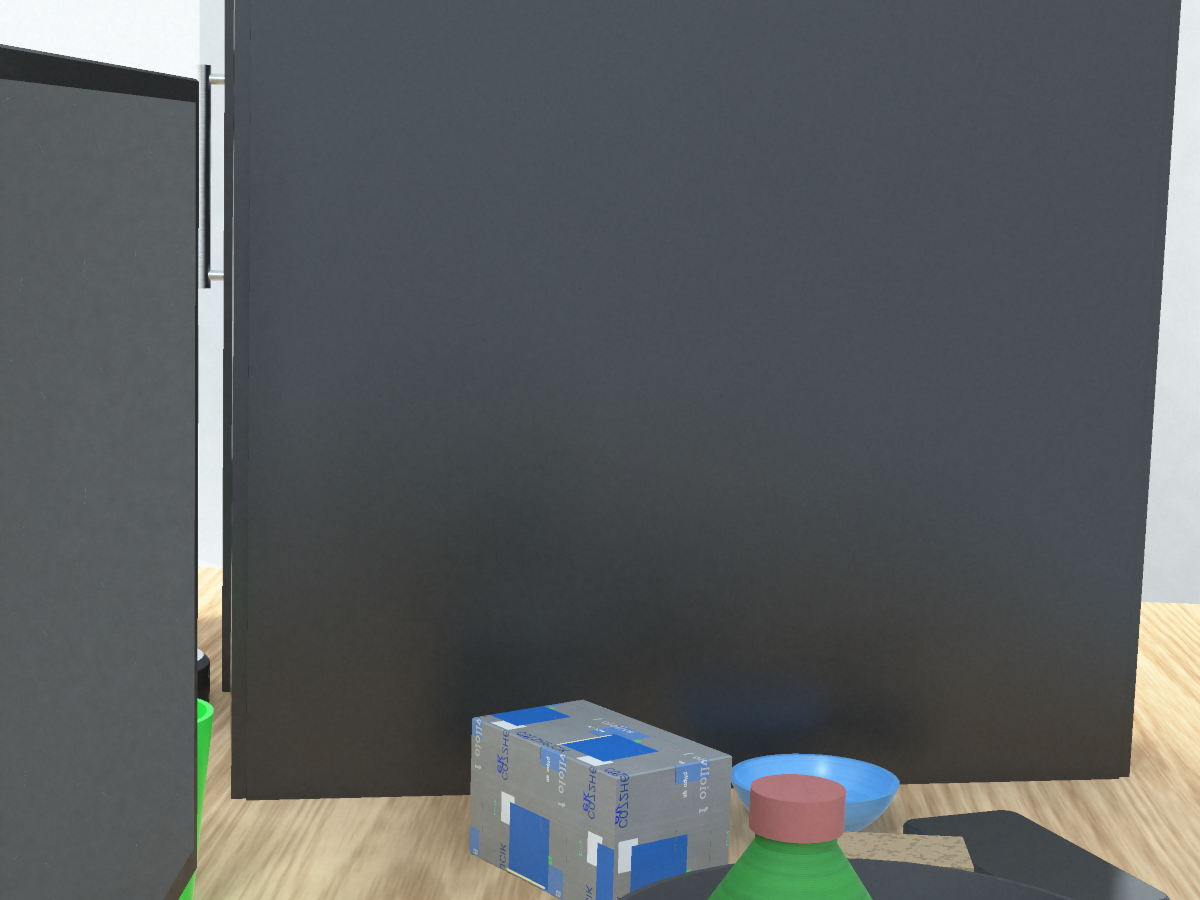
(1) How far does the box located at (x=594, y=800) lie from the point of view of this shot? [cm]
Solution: about 99.7 centimetres
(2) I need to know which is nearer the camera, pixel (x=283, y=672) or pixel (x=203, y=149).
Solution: pixel (x=283, y=672)
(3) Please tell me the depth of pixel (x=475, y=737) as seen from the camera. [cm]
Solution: about 107.7 centimetres
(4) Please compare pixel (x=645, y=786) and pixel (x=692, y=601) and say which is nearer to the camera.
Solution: pixel (x=645, y=786)
